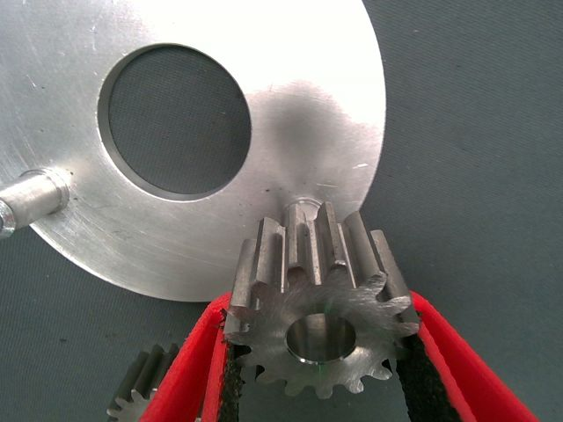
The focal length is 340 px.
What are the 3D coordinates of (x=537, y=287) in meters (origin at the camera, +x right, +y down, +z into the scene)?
(0.103, 0.028, 0.136)

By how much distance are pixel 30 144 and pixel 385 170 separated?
0.380ft

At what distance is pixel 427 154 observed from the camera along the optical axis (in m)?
0.115

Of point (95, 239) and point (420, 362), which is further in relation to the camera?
point (95, 239)

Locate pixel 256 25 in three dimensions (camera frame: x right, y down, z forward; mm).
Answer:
(-8, -54, 94)

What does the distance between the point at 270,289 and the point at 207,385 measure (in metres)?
0.023

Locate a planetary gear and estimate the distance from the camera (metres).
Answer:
(322, 304), 0.071 metres

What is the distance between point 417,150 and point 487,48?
3.6cm

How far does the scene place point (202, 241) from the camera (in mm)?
120

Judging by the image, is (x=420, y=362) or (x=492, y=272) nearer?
(x=420, y=362)

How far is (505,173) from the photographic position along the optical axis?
11.8 centimetres

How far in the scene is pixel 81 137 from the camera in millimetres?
105

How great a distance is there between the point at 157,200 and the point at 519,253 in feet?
0.449

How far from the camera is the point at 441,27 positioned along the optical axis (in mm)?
100

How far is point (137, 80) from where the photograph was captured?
0.343ft

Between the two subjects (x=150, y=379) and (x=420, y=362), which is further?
(x=150, y=379)

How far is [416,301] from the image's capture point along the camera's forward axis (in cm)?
8.2

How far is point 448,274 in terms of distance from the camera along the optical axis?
135 mm
